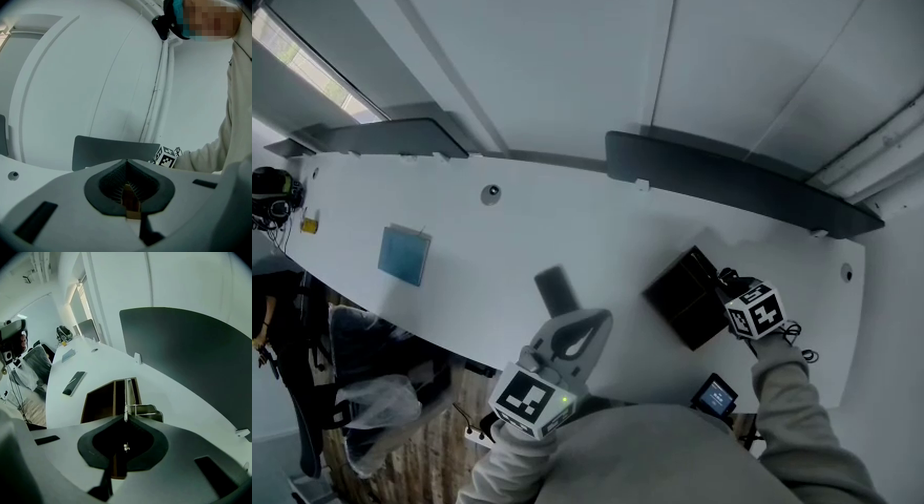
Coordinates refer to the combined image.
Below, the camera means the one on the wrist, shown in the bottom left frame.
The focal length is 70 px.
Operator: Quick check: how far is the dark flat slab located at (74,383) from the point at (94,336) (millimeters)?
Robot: roughly 575 millimetres
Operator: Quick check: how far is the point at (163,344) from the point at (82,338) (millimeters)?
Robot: roughly 1365 millimetres
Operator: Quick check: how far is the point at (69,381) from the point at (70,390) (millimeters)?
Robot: roughly 73 millimetres
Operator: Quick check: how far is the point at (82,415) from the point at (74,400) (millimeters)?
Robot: roughly 166 millimetres
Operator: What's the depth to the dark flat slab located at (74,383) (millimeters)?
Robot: roughly 357 millimetres
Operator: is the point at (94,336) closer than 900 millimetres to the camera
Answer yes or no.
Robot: yes
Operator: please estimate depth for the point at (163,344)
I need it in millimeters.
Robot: roughly 224 millimetres
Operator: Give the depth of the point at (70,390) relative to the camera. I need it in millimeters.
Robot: roughly 328 millimetres
